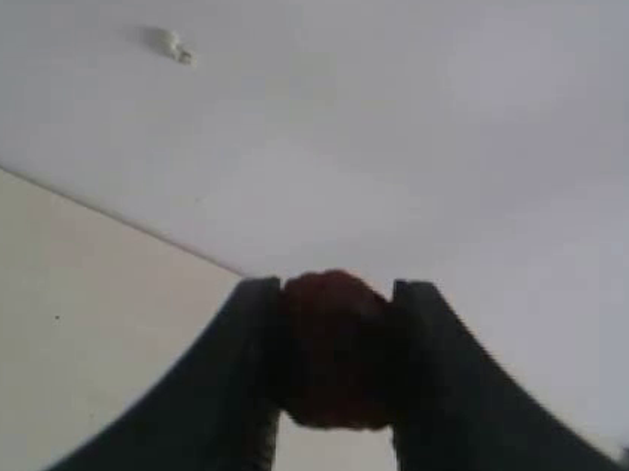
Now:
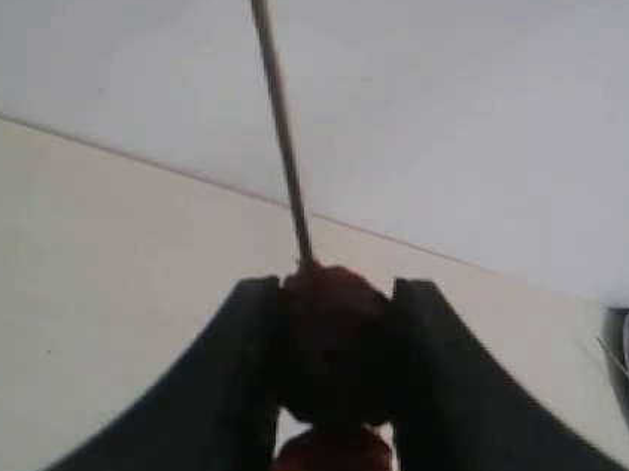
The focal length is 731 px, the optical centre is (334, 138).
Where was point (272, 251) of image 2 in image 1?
hidden
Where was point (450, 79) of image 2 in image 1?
[513, 223]
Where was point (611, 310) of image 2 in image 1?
[627, 451]
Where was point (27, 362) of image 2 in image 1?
hidden
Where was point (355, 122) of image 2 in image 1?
[417, 251]
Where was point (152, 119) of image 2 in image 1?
[236, 229]
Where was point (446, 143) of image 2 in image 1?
[497, 278]
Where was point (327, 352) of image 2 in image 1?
moved
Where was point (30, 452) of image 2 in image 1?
out of view
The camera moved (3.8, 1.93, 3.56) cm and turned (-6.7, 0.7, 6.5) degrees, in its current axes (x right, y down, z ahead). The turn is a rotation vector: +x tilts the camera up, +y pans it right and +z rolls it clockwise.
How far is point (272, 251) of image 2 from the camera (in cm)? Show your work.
Match in image 1: hidden, so can't triangulate
Depth by eye ≈ 46.8 cm
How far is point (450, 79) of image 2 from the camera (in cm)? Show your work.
Match in image 1: (513, 223)
Lens distortion: small
With the camera's turn undone = (513, 223) rotated by (6.7, -0.7, -6.5) degrees = (506, 117)
Shift in x = 506 − 450 = 56 px
Pixels from centre = 506 − 334 = 172 px
Depth = (focal length × move right − pixels from centre × move ahead) / shift = (731 × 3.8 − 172 × 3.56) / 56 = (2777.8 − 612.32) / 56 = 2165.48 / 56 = 38.7 cm
